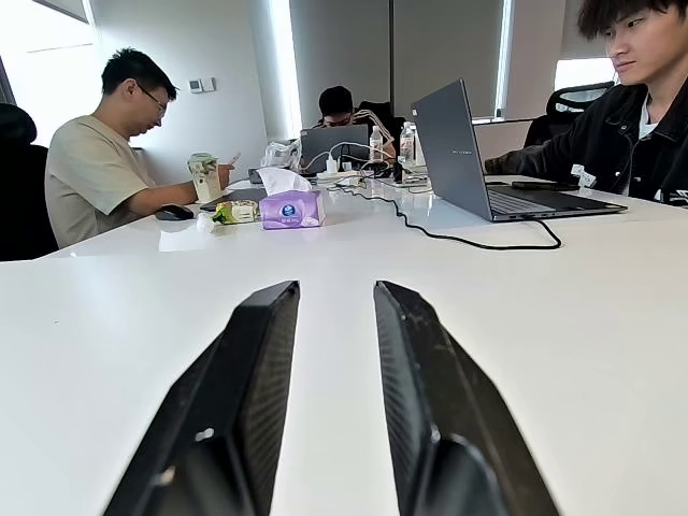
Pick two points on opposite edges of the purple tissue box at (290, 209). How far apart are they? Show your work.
Actual size: about 12.6 cm
Edge pixels: (260, 211), (322, 208)
Size in pixels = sqrt((322 - 260)^2 + (211 - 208)^2) = 62 px
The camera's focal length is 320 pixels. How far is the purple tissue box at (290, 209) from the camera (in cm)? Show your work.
Distance = focal length * actual size / size in pixels = 320 * 12.6 / 62 = 65.0 cm
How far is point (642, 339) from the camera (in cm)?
26.0
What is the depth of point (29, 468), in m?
0.185
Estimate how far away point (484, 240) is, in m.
0.503
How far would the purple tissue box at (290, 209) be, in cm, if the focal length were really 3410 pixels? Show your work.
Distance = focal length * actual size / size in pixels = 3410 * 12.6 / 62 = 693.0 cm
